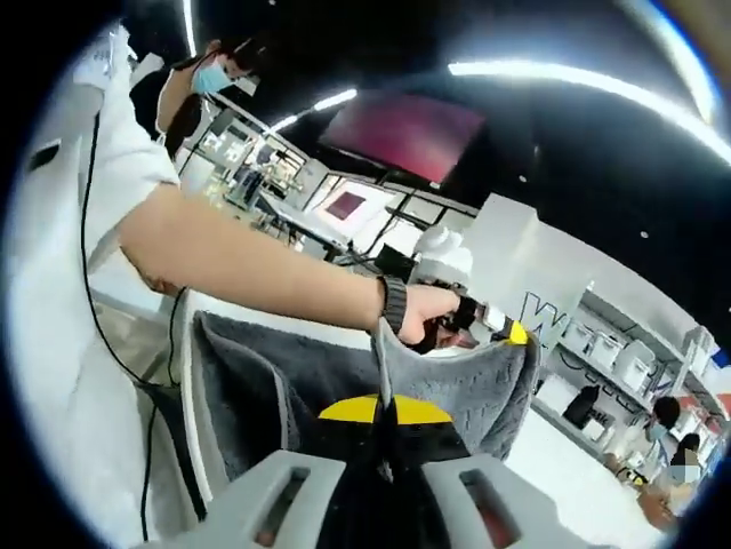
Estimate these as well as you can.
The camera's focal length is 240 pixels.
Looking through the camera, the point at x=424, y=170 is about 65.5 cm away.
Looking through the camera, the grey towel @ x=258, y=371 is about 16.1 cm away.
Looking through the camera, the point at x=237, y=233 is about 17.3 cm away.
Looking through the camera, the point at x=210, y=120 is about 374.5 cm away.
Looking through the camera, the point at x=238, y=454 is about 11.2 cm away.
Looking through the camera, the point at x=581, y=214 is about 198.2 cm away.
